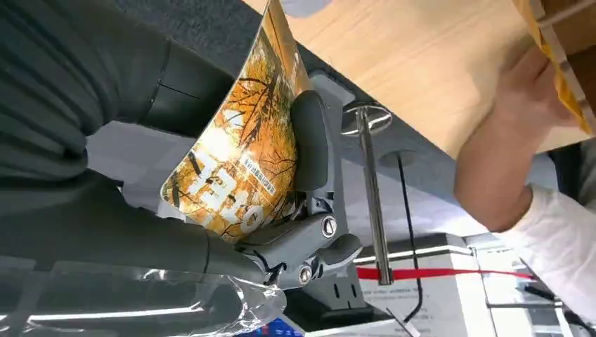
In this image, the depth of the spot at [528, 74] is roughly 259 mm.
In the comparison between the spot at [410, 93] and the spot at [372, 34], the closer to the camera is the spot at [372, 34].
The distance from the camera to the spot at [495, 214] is 416 mm.
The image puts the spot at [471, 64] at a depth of 276 mm.
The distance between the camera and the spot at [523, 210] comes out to 403 mm.
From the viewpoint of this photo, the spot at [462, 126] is 375 mm away.
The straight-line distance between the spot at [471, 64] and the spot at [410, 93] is 60 mm.
